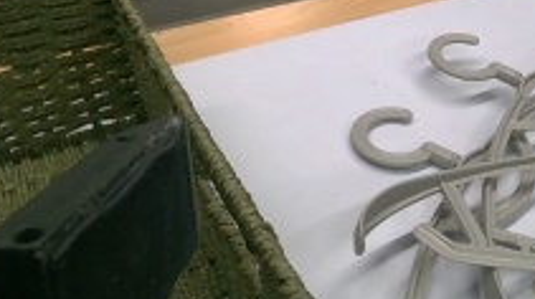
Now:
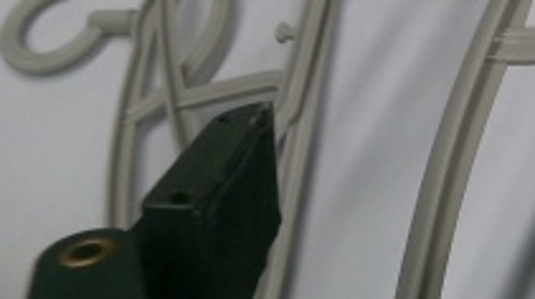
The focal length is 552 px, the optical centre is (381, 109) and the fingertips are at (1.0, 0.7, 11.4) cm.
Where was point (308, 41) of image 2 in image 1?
out of view
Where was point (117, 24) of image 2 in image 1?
[442, 158]
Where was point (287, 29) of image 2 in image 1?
out of view
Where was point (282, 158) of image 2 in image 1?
out of view
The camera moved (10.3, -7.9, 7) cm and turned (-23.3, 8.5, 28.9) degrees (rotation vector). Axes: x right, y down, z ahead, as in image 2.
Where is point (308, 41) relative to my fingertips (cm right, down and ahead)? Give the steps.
In image 1: out of view, so can't triangulate
Depth ≈ 25.7 cm
Right of the camera = (x - centre x) * depth / focal length = (308 - 381) * 25.7 / 552 = -3.4 cm
Down from the camera = (y - centre y) * depth / focal length = (41 - 109) * 25.7 / 552 = -3.2 cm
Offset = (right, down, depth) - fingertips = (-3.4, -3.2, 25.7) - (1.0, 0.7, 11.4) = (-4.4, -3.9, 14.3) cm
Is that point where the fingertips would close? no
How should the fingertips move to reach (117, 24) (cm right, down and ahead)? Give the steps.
In image 1: (442, 158)
Lens distortion: small
With the camera's turn undone = (442, 158) rotated by (23.3, -8.5, -28.9) degrees = (322, -80)
Disparity in x = 322 - 117 = 205 px
Pixels from centre = 322 - 381 = -59 px
Depth = (focal length * move right - pixels from centre * move ahead) / disparity = (552 * 10.3 - (-59) * 7) / 205 = (5685.6 - (-413)) / 205 = 6098.6 / 205 = 29.7 cm
Right of the camera = (x - centre x) * depth / focal length = (117 - 381) * 29.7 / 552 = -14.2 cm
Down from the camera = (y - centre y) * depth / focal length = (24 - 109) * 29.7 / 552 = -4.6 cm
Offset = (right, down, depth) - fingertips = (-14.2, -4.6, 29.7) - (1.0, 0.7, 11.4) = (-15.2, -5.3, 18.3) cm
Is that point where the fingertips would close? no
